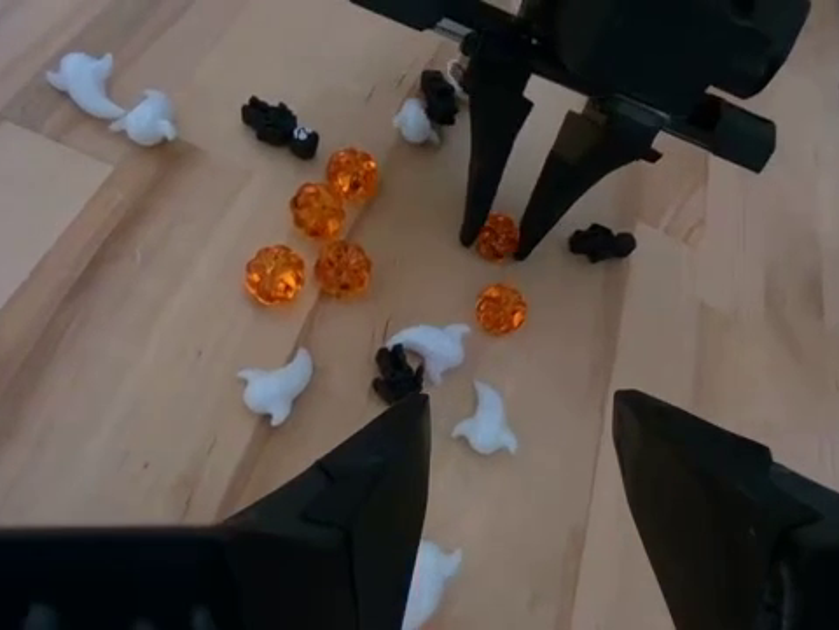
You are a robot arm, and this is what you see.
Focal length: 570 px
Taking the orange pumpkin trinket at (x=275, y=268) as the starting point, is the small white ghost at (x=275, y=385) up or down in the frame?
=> down
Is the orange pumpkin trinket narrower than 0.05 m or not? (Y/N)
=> Y
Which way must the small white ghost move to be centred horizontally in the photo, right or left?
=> right
